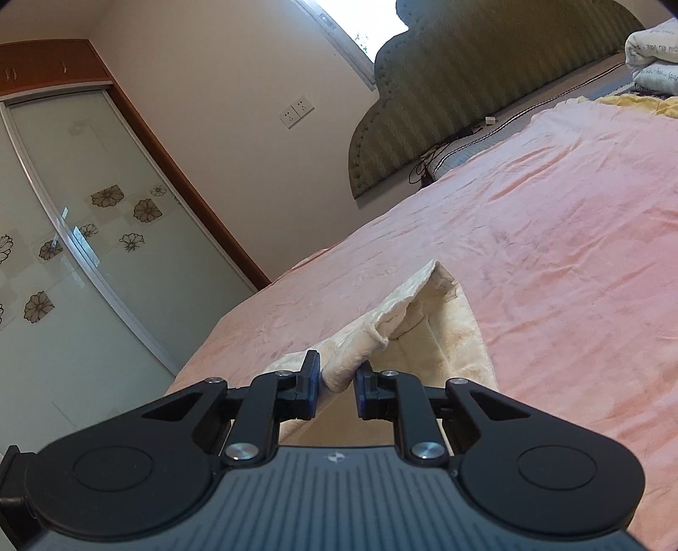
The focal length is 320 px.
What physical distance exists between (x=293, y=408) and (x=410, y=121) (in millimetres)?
1479

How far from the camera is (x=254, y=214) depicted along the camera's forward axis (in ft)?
5.610

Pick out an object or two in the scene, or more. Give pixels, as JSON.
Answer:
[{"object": "towel", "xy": [441, 335]}, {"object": "glass wardrobe door", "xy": [76, 254]}]

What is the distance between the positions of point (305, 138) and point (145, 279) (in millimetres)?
1018

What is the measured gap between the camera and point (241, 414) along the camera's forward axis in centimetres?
7.0

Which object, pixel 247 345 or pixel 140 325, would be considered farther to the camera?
pixel 140 325

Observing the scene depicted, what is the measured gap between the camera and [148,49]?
1280 millimetres

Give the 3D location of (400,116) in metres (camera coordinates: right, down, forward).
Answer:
(0.292, -0.770, 1.293)

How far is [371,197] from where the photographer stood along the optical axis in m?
1.540

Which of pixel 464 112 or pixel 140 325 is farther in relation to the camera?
pixel 464 112

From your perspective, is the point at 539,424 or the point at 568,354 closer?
the point at 539,424

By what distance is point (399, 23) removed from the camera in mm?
1124

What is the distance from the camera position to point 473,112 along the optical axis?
1.207 metres

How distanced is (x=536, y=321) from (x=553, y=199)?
21.3 cm

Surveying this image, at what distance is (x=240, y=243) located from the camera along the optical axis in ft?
5.968

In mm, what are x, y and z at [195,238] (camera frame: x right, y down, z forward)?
(-782, -253, 1632)

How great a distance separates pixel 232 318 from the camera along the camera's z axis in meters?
0.902

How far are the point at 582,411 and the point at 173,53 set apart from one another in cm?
213.3
